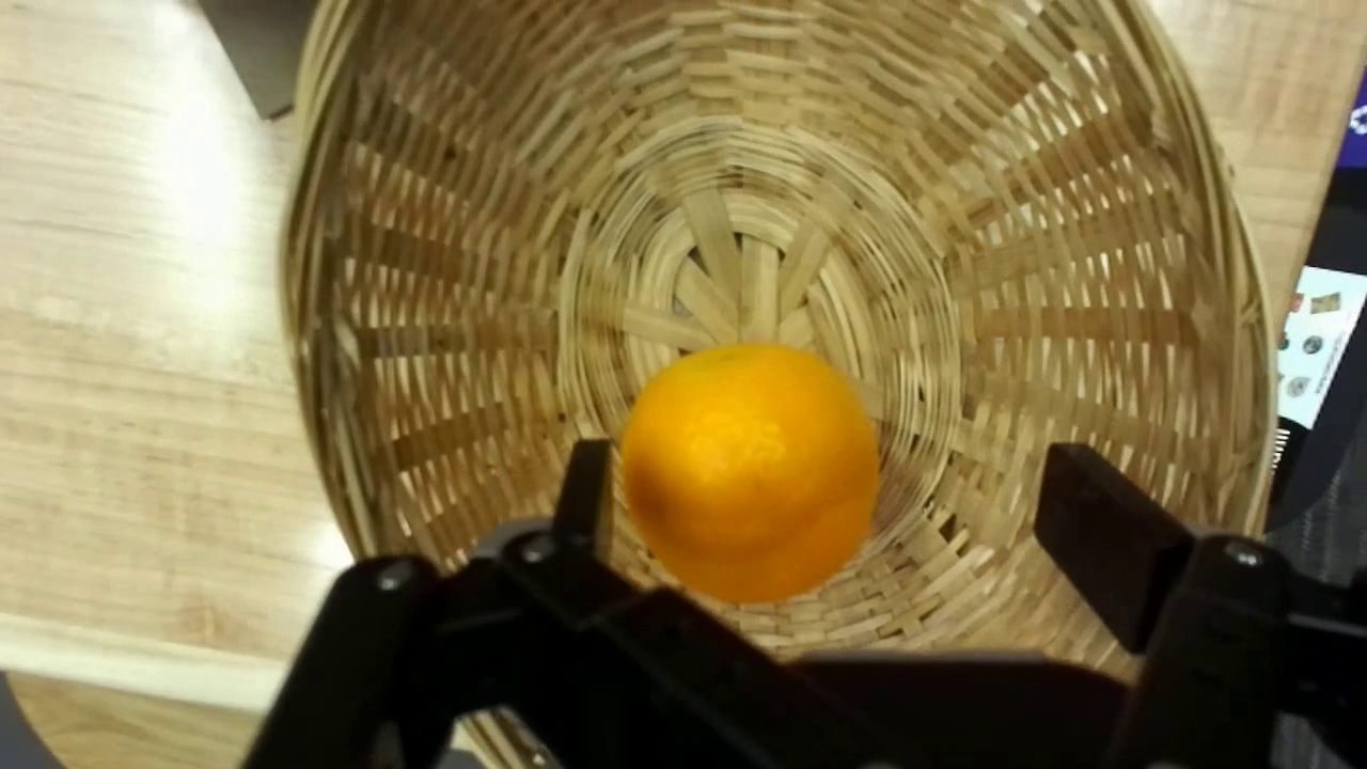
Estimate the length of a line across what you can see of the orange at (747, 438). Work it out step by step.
True size ~ 5.5 cm
Edge pixels: (741, 345), (758, 604)
Size in pixels = sqrt((758 - 741)**2 + (604 - 345)**2) = 260 px
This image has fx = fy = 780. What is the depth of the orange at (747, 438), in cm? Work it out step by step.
Distance = focal length * true size / size in pixels = 780 * 5.5 / 260 = 16.5 cm
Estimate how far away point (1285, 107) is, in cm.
18.6
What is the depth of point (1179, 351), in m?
0.15
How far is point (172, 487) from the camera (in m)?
0.21
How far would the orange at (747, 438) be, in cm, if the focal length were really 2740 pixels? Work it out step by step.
Distance = focal length * true size / size in pixels = 2740 * 5.5 / 260 = 58.0 cm
